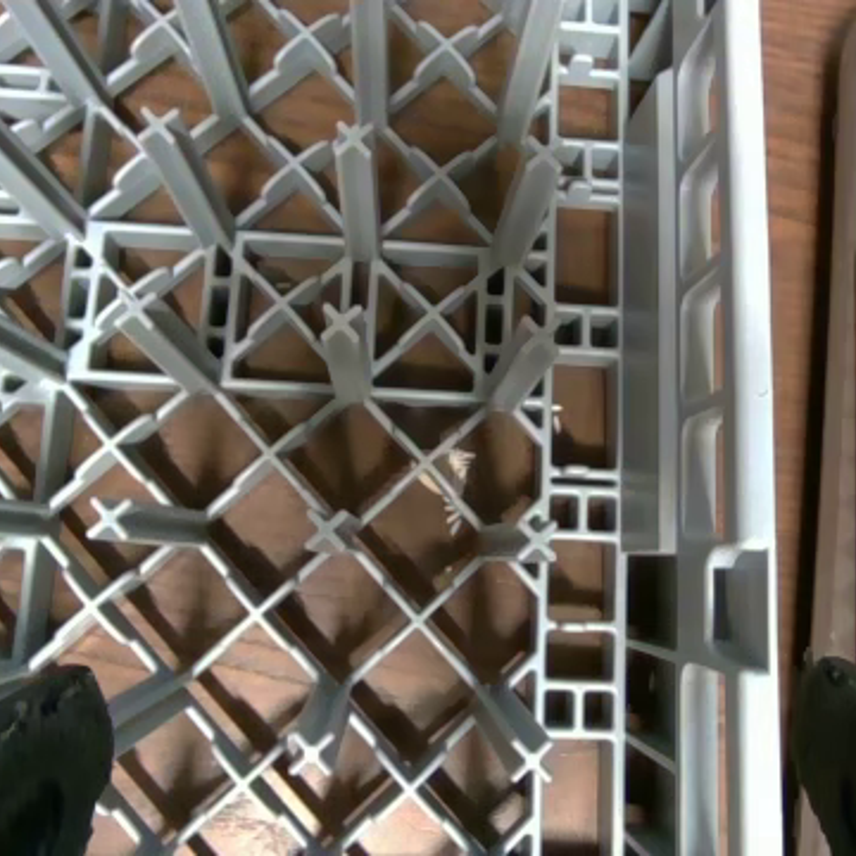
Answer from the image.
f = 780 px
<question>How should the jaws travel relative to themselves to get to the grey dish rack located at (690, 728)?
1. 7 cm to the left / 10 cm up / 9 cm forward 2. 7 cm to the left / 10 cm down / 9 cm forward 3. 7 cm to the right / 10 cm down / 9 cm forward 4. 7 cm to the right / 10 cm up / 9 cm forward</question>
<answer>3</answer>
